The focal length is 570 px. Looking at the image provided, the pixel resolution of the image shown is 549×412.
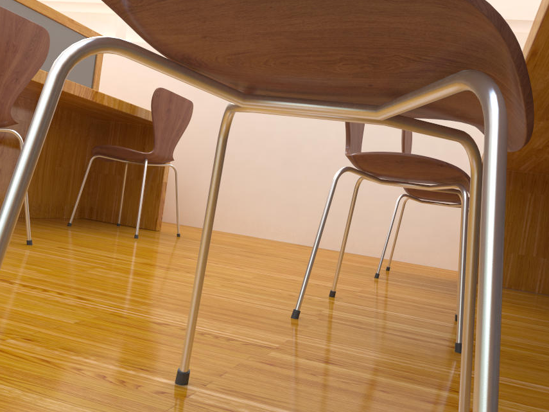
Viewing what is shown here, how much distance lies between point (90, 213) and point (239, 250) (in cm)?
104

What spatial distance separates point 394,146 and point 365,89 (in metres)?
3.08

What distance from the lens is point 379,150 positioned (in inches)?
137

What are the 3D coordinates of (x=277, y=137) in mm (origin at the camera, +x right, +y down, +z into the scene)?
(21, -437, 3675)

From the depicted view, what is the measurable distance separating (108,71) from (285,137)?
141 centimetres

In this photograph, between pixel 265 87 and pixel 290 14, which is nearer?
pixel 290 14

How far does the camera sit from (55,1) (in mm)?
4239

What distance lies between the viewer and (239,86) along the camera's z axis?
507mm

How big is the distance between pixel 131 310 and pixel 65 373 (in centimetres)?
41

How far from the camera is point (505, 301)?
2192 millimetres

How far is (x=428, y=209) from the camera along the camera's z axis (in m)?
3.37

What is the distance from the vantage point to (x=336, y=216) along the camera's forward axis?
11.6ft

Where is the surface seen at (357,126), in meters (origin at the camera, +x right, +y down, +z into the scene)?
(0.22, -0.21, 1.50)

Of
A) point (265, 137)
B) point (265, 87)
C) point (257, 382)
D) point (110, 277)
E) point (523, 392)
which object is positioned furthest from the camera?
point (265, 137)

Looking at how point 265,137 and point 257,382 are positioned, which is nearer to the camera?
point 257,382

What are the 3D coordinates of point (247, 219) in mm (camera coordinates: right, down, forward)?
(-176, 89, 3720)

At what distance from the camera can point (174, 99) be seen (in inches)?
106

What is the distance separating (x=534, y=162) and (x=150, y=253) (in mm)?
1555

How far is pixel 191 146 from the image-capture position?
386 centimetres

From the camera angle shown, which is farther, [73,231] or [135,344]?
[73,231]

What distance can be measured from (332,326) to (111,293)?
50cm

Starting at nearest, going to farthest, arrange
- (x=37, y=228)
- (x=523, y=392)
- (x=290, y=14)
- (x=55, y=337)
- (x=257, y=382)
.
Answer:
(x=290, y=14) → (x=257, y=382) → (x=55, y=337) → (x=523, y=392) → (x=37, y=228)

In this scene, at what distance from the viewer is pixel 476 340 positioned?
29 centimetres
